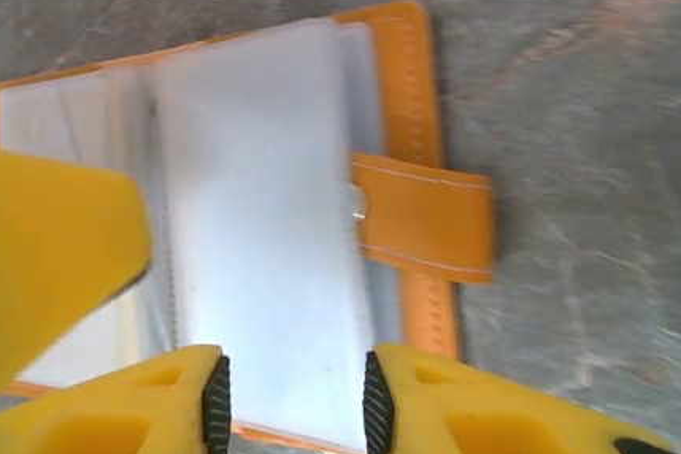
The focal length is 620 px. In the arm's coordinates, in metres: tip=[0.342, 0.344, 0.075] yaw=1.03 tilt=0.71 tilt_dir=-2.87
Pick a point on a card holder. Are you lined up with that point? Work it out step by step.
Card holder: pixel (415, 96)
Going straight down, the gripper lands at: (416, 301)
Gap right in the picture ≈ -0.002 m
Gap up in the picture ≈ 0.046 m
Picture right, in the arm's axes = (cos(yaw), sin(yaw)) = (cos(1.03), sin(1.03)) = (0.515, 0.857)
Picture up, in the arm's axes = (-sin(yaw), cos(yaw)) = (-0.857, 0.515)
Move = gap right × picture right + gap up × picture up = -0.002 × (0.515, 0.857) + 0.046 × (-0.857, 0.515) = (-0.040, 0.022) m
New position = tip + move = (0.342, 0.344) + (-0.040, 0.022) = (0.302, 0.366) m
Distance to move = √((-0.040)² + 0.022²) = 0.046 m
Lined up (within 0.02 m)? 0.046 ≥ 0.02, so no
